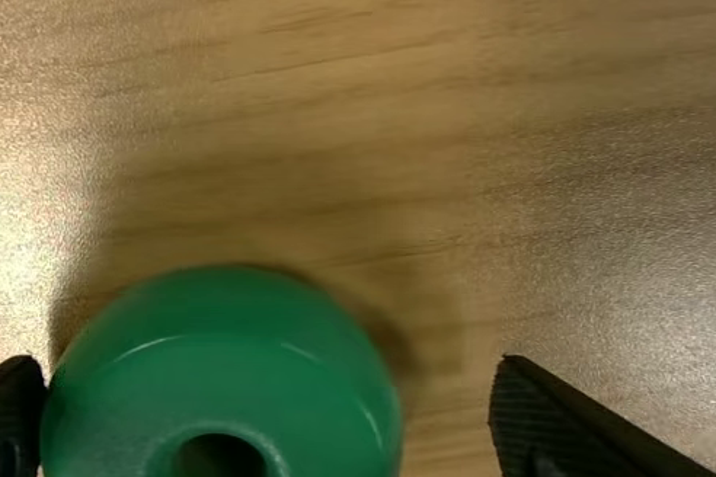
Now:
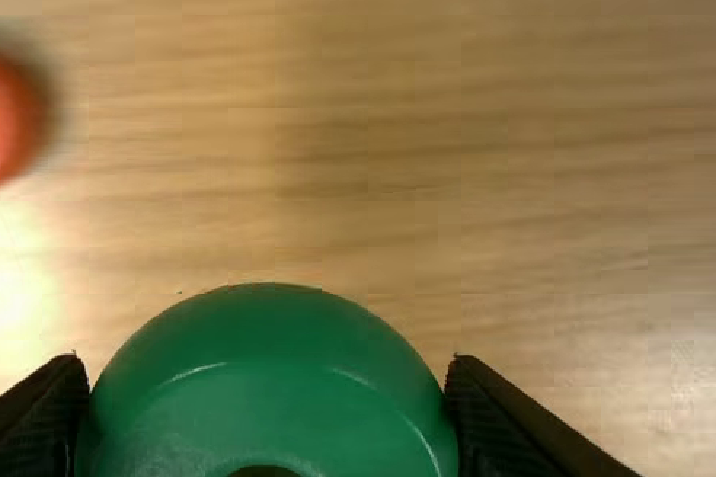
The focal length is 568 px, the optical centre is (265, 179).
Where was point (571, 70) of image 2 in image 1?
[507, 49]
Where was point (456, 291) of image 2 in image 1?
hidden
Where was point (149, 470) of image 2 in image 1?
moved
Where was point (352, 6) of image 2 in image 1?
out of view
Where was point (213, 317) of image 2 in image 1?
on the gripper
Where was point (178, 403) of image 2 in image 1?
moved
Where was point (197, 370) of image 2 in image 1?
moved
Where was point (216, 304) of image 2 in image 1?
on the gripper
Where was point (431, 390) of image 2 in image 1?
on the gripper
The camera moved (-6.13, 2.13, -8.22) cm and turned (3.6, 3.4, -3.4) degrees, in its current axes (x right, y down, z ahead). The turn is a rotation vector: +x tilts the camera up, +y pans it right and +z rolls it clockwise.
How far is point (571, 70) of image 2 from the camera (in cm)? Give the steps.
Same point in image 1: (507, 49)
Lens distortion: small
Corrected for the turn = (507, 49) rotated by (-3.6, -3.4, 3.4) degrees = (472, 102)
Disparity in x = 472 - 571 = -99 px
Pixels from centre = 472 - 265 = 207 px
Depth = (focal length * move right - pixels from centre * move ahead) / disparity = (568 * (-6.13) - 207 * (-8.22)) / (-99) = (-3481.84 - (-1701.54)) / (-99) = -1780.3 / (-99) = 18.0 cm
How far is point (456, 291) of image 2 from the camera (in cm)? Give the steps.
Same point in image 1: hidden, so can't triangulate
Estimated depth ≈ 18.8 cm
